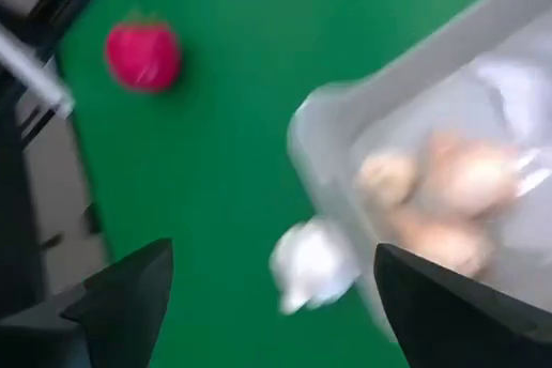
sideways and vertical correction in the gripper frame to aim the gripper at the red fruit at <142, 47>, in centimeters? Go 10.1 cm to the left and 7.1 cm up.
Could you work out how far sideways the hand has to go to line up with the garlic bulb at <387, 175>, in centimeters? Maybe 7.8 cm to the right.
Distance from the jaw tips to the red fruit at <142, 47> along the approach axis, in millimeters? About 235 mm, forward only.
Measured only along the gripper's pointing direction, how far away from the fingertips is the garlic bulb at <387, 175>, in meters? 0.110 m forward.
